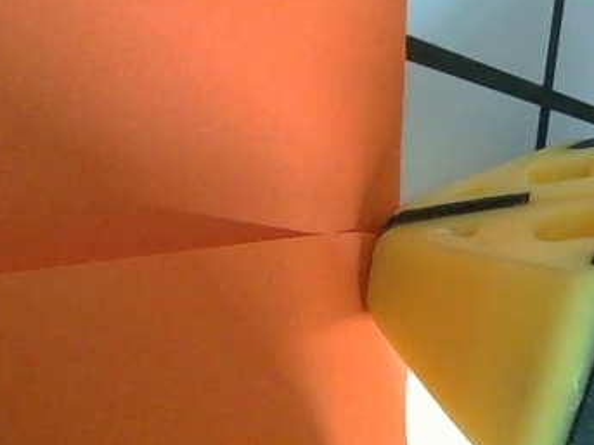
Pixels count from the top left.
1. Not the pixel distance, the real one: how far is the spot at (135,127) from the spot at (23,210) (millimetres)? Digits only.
16
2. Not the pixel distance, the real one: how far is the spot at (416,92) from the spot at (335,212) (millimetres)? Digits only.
27
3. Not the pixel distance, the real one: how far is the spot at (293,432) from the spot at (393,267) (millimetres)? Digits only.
28
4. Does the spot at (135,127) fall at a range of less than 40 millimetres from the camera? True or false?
false
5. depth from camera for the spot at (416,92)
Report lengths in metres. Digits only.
0.113
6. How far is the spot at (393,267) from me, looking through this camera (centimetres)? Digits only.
10.0
